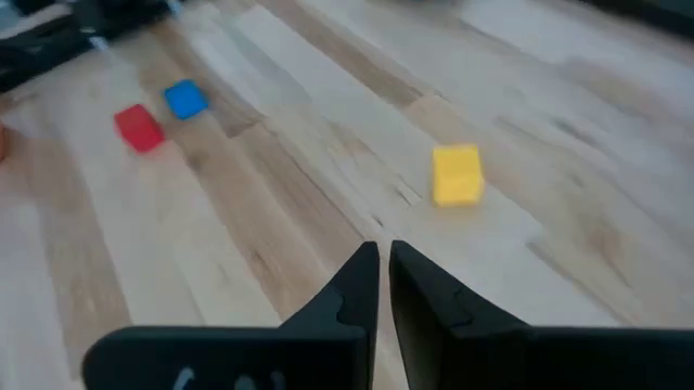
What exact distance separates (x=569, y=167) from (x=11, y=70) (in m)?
0.612

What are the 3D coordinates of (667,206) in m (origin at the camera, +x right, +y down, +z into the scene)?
(0.198, 0.005, 0.220)

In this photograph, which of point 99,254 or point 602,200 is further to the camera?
point 99,254

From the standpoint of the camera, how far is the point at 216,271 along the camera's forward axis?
255mm

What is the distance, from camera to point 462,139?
27.6 cm

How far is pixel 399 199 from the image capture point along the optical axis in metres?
0.258

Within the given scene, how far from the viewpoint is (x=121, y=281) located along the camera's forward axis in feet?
0.870

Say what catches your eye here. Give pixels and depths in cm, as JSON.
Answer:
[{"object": "yellow cube", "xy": [457, 174], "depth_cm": 23.0}, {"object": "red cube", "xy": [138, 127], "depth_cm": 31.6}, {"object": "blue cube", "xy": [187, 98], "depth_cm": 34.2}]

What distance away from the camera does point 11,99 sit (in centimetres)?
42.8

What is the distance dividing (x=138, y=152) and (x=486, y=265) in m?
0.324

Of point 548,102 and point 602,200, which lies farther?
point 548,102

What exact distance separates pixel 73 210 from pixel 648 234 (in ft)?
1.452

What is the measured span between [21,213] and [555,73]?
492 millimetres

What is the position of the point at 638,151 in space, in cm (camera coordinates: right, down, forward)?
(19.9, -3.3, 24.3)

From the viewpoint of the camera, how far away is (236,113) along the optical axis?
0.340 m

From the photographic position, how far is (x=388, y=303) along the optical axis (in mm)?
98

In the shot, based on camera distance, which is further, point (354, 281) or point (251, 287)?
point (251, 287)

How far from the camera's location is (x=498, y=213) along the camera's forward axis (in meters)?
0.238
